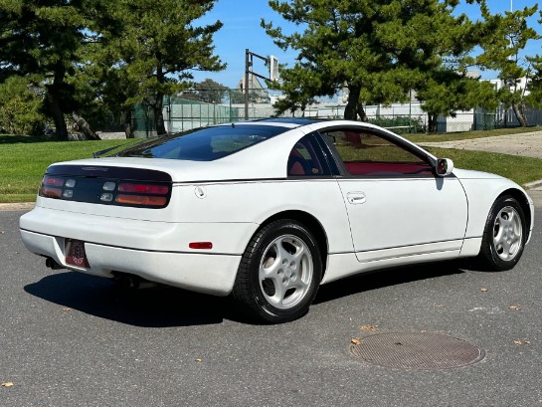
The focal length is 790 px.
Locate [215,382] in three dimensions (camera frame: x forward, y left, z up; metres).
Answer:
(4.36, 0.31, -0.98)

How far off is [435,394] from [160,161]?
252 cm

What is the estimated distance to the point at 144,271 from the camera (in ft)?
16.7

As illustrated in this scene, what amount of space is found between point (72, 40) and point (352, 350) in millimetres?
33762

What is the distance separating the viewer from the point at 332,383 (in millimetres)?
4347

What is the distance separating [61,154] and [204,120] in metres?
25.3

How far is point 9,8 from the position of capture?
34.4 meters

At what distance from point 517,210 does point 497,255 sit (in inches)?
19.9

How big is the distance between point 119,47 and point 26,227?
35054 mm

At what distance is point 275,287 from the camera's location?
5.57 meters

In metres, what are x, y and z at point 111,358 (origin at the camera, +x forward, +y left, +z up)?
(4.77, 0.96, -0.93)

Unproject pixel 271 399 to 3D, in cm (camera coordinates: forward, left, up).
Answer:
(409, 0, -101)

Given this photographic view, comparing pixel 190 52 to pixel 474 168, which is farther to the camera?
pixel 190 52

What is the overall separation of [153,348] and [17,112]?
34536 millimetres

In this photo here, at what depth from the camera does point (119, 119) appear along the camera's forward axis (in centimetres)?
4876

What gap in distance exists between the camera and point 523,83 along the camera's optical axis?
7402cm

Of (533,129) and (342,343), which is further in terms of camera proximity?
(533,129)

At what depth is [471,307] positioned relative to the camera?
20.2 ft

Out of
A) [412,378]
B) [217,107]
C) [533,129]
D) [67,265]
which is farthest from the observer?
[217,107]

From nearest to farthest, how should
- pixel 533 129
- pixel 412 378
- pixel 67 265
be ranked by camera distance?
pixel 412 378 < pixel 67 265 < pixel 533 129

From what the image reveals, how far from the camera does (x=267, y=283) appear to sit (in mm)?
5618

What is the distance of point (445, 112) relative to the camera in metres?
28.8

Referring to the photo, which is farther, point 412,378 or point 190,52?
point 190,52
